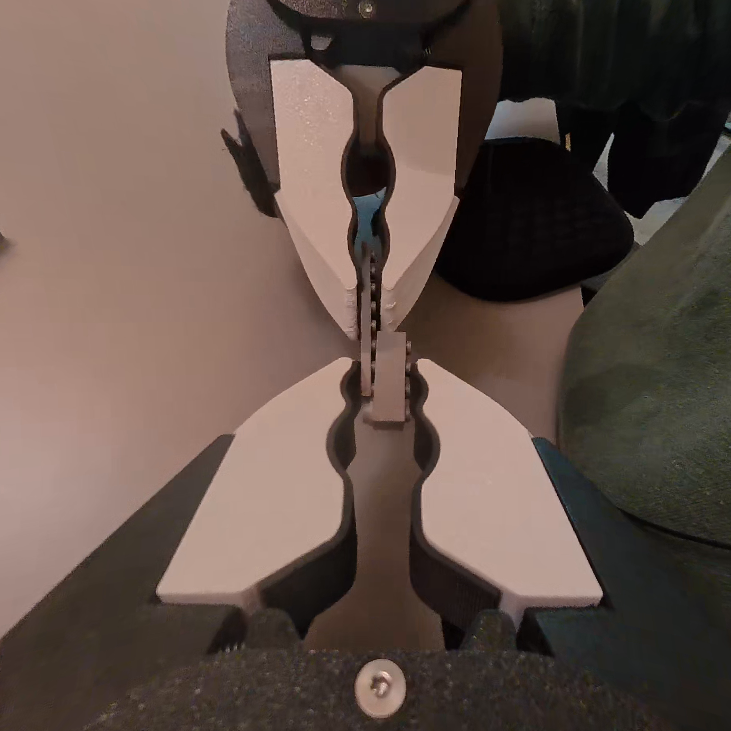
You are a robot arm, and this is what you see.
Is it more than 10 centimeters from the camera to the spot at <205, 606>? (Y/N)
N

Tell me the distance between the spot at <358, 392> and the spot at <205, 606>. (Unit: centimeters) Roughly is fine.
~7 centimeters

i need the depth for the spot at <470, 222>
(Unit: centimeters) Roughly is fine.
~26 centimeters

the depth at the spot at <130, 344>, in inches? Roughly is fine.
~8 inches

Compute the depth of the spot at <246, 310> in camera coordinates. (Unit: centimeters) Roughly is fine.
~22 centimeters

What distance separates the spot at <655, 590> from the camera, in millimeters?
~60 millimeters

